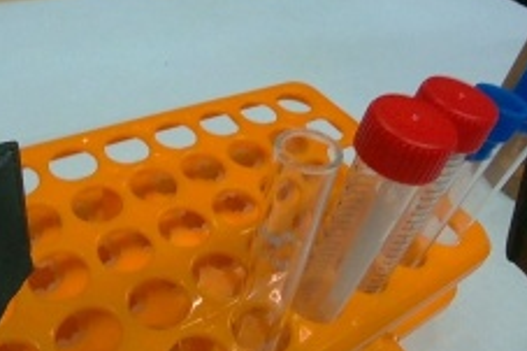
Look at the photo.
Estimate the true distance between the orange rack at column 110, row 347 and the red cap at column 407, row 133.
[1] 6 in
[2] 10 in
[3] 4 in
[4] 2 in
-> [3]
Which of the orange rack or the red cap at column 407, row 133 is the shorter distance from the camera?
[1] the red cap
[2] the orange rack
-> [1]
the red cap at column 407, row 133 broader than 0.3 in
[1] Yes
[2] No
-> [1]
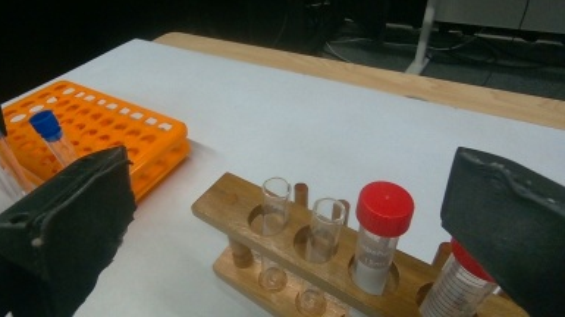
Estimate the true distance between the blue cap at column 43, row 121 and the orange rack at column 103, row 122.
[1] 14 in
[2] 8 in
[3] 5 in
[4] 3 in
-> [3]
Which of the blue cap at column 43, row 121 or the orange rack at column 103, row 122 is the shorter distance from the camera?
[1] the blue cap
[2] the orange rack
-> [1]
